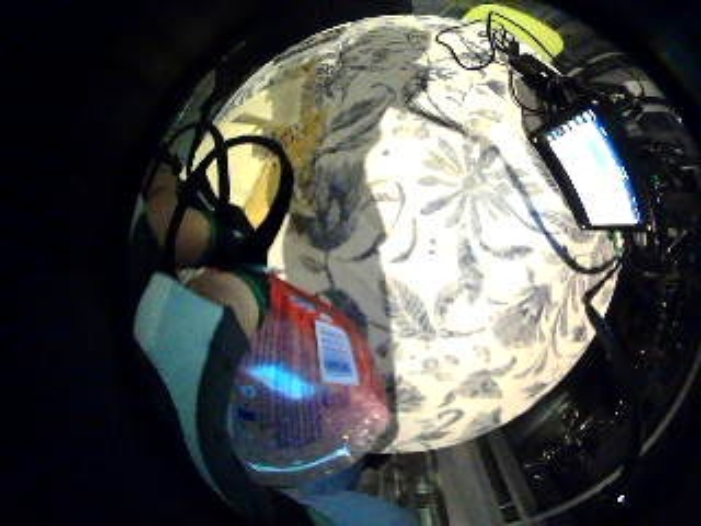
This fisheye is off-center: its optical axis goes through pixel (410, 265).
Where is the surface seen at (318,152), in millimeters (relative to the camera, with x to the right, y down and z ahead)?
(-93, -114, 142)

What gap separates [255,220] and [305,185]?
0.070 metres

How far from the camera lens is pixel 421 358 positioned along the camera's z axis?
0.170 metres

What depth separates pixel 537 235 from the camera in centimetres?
15.6

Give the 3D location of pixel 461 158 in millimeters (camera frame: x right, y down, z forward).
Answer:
(47, -100, 146)

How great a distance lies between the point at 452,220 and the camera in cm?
15.4

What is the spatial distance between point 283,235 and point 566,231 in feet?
1.022

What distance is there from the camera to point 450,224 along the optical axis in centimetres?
15.4

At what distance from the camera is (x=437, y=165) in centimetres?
14.8

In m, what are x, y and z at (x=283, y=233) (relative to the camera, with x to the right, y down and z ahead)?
(-0.130, -0.032, 0.151)

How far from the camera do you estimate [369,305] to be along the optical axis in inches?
6.43

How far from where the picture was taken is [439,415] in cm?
18.3

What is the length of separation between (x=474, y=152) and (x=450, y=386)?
254 mm

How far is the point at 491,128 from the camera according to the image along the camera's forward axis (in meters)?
0.140

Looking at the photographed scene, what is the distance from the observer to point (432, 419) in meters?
0.184

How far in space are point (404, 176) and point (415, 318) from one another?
132mm

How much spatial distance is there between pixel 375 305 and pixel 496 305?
0.119 m

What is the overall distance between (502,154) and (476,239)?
0.318 feet
